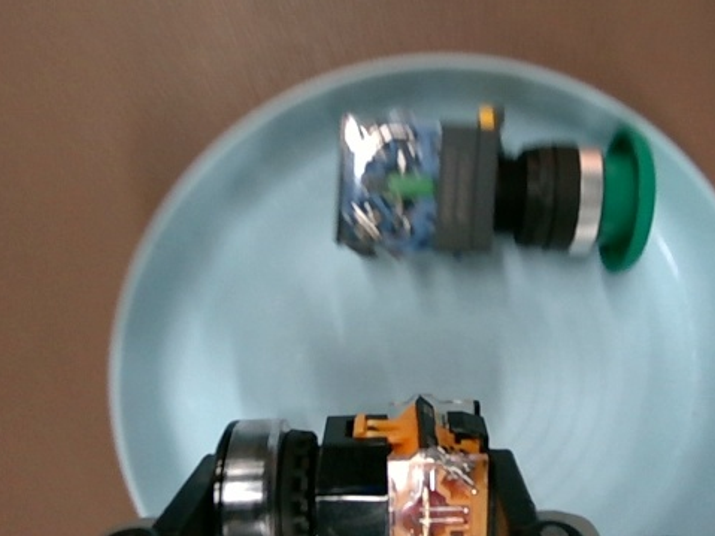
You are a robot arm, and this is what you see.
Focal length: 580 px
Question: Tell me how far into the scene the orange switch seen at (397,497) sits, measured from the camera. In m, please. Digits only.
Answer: 0.134

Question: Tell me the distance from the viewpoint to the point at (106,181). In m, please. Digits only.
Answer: 0.181

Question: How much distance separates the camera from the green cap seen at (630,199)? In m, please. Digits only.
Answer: 0.141

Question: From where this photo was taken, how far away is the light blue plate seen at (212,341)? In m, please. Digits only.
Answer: 0.181

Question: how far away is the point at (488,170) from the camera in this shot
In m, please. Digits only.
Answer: 0.142

